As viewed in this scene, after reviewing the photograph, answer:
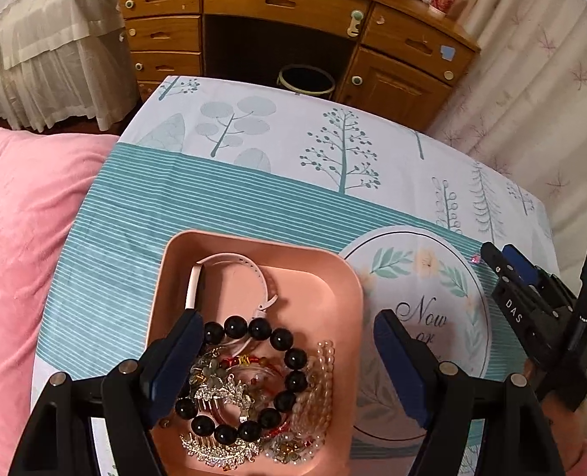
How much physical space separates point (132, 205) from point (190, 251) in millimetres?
93

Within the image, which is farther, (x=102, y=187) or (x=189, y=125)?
(x=189, y=125)

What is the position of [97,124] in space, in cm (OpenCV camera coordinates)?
(-91.5, -54.3, 92.9)

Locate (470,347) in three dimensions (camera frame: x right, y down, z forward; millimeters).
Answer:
(177, 108, 208)

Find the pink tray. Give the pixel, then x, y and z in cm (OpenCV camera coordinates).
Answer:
(269,249), at (-1.5, 0.8, 17.6)

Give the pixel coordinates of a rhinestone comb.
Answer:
(222, 449)

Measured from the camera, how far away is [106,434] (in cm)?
12.9

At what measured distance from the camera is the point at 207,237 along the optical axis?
0.547 ft

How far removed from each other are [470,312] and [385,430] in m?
0.144

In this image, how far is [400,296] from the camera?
21.8 cm

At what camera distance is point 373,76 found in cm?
71.5

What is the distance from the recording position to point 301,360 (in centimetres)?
15.8

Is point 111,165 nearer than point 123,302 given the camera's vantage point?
No

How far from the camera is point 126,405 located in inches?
2.00

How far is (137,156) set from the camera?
0.229 metres

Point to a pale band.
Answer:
(226, 271)

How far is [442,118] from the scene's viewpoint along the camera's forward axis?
29.14 inches

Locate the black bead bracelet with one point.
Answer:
(243, 377)

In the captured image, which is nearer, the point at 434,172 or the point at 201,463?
the point at 201,463

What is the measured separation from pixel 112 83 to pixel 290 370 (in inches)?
48.30

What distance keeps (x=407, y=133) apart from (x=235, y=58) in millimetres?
1001
